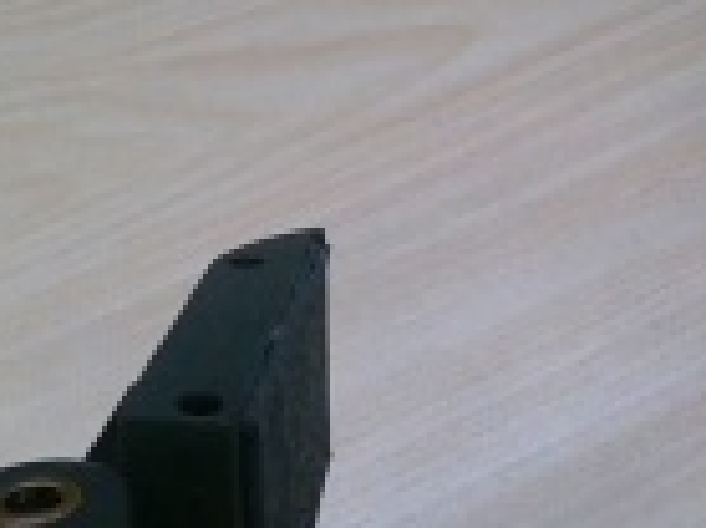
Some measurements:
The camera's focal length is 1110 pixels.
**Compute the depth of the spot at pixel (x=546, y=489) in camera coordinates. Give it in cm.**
17.5 cm

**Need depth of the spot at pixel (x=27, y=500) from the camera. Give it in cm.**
7.9 cm

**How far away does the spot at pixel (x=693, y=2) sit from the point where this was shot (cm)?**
25.8 cm

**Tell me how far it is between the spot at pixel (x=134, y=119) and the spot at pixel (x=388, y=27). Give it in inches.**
2.4 in

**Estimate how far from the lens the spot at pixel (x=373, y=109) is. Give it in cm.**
23.5 cm

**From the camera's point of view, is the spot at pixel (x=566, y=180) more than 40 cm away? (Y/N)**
N

